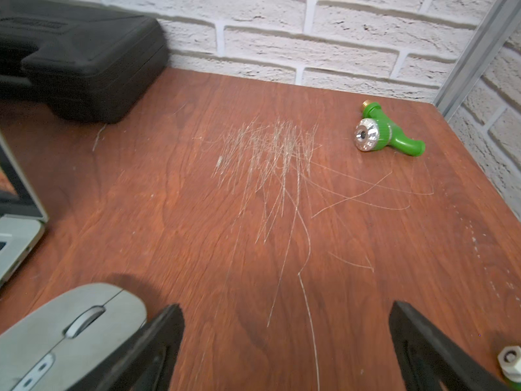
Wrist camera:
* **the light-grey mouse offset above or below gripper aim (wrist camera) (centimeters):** down by 3
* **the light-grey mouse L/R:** left
